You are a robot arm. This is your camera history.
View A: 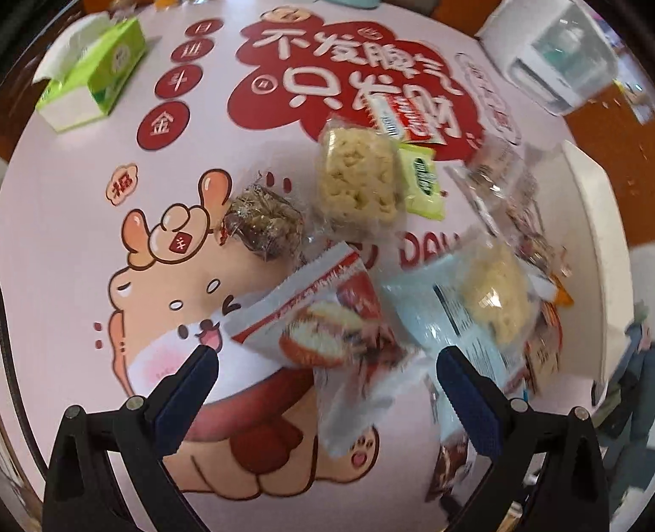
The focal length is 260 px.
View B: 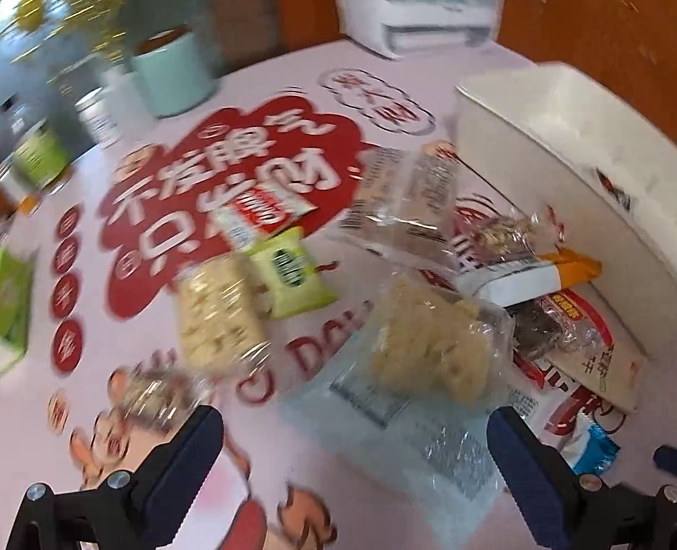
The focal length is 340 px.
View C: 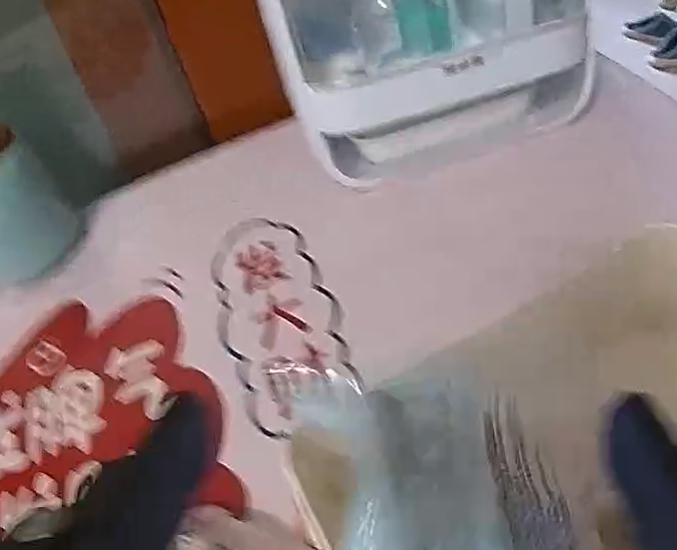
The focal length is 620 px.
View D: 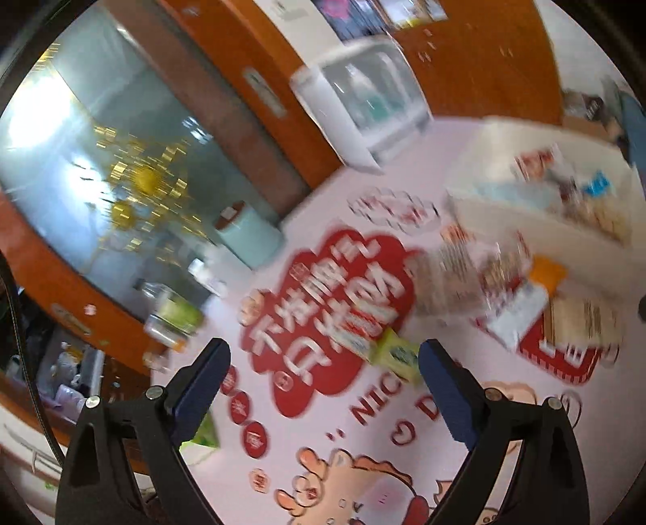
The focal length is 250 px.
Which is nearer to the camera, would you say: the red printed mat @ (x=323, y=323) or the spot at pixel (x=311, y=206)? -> red printed mat @ (x=323, y=323)
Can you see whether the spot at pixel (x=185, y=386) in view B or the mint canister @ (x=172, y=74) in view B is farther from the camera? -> mint canister @ (x=172, y=74) in view B
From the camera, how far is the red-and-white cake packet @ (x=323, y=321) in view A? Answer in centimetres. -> 13.7
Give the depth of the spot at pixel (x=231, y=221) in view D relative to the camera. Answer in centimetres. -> 49.1
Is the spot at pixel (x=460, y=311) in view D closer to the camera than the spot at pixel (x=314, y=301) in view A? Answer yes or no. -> no
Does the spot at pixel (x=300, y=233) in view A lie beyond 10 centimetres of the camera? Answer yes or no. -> yes
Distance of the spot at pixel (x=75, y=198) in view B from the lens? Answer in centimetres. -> 38.4
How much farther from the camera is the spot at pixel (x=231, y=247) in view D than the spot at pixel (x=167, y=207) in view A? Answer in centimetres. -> 34.1
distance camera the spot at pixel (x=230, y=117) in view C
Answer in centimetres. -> 63.7
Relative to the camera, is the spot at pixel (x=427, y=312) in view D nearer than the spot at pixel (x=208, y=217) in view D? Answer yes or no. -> yes
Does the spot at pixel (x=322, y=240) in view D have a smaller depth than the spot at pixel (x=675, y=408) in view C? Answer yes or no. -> no
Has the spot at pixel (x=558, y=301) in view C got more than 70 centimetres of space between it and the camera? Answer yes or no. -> no
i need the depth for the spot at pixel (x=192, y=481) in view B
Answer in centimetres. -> 8.1
